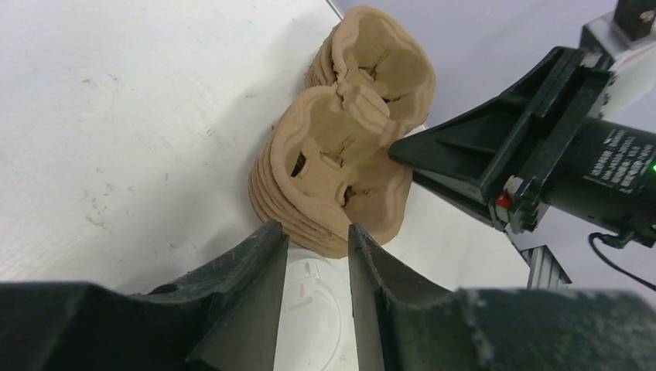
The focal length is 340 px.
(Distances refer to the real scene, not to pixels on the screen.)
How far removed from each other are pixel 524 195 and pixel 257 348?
0.162 m

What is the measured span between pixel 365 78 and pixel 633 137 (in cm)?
19.7

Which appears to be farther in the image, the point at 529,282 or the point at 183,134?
the point at 529,282

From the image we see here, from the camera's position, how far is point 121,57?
0.804 feet

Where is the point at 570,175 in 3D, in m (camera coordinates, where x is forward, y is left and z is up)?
(0.183, -0.135, 0.008)

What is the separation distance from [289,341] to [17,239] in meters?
0.166

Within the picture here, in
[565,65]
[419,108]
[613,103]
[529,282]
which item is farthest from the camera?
[529,282]

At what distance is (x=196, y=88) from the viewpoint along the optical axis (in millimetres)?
273

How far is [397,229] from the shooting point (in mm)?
244

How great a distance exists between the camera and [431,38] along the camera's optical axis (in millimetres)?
427

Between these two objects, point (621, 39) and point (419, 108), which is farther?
point (419, 108)

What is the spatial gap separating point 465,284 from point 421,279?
378 mm

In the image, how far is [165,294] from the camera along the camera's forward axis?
2.75 inches

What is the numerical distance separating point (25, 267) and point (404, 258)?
1.028 ft

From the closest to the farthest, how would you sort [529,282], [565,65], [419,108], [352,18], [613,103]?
[565,65] → [613,103] → [352,18] → [419,108] → [529,282]

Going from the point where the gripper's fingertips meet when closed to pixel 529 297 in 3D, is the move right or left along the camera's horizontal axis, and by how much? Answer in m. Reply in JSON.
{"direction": "right", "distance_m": 0.025}

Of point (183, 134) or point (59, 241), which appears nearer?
point (59, 241)

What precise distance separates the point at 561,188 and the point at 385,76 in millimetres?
182

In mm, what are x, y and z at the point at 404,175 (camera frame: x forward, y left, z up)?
(261, -61, 11)

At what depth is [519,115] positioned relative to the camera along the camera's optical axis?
0.205 meters

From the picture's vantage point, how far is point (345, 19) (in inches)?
10.50

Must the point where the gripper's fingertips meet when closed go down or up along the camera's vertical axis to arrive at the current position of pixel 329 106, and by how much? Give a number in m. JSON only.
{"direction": "up", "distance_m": 0.077}

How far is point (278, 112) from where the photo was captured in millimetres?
315

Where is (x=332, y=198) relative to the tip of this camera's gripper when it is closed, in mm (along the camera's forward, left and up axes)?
(122, -10, 10)

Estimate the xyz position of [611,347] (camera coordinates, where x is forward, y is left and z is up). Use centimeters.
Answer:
(3.0, -2.5, -1.4)

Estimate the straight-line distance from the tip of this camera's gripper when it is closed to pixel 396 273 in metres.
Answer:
0.067

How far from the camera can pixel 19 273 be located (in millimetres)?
185
